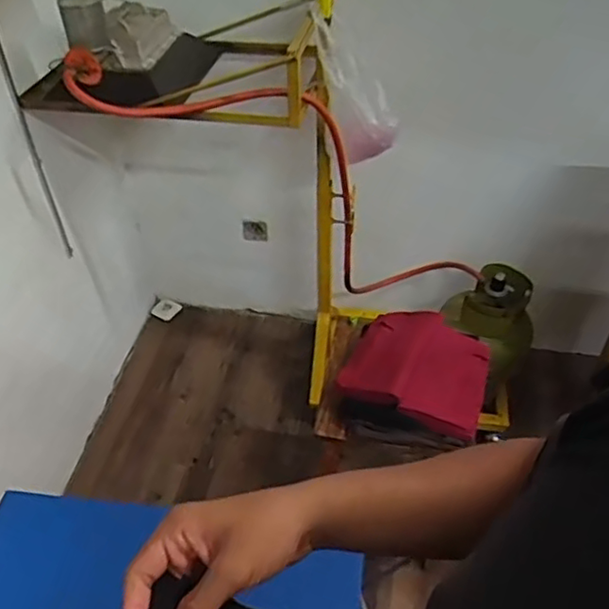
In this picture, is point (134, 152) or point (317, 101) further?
point (134, 152)

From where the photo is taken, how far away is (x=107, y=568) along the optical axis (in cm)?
84.5

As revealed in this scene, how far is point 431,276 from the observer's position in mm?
2071

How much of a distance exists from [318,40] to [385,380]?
0.71m

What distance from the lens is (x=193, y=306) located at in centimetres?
225.5

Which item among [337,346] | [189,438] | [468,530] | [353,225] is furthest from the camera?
[189,438]

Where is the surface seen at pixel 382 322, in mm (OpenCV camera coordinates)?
(165, 39, 1388)

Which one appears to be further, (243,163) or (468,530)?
(243,163)

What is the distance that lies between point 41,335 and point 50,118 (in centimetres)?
56.7

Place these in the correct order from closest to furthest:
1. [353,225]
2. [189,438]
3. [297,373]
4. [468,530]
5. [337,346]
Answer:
1. [468,530]
2. [337,346]
3. [353,225]
4. [189,438]
5. [297,373]

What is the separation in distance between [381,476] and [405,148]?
3.588 ft

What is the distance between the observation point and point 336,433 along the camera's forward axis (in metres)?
1.28

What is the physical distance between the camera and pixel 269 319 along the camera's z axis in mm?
2227

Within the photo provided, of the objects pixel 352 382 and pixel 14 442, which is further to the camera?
pixel 14 442

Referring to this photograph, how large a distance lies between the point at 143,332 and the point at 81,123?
28.52 inches

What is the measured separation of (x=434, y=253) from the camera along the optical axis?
1.85m

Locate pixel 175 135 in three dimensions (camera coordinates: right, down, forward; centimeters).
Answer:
(-33.6, -44.2, 171.9)

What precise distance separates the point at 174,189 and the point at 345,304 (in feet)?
2.10

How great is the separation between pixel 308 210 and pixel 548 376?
0.98 m

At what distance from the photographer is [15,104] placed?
133.8cm

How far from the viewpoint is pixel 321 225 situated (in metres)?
1.70

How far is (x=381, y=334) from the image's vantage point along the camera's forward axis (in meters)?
1.34

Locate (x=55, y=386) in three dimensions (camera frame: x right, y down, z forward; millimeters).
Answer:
(-631, 209, 1668)
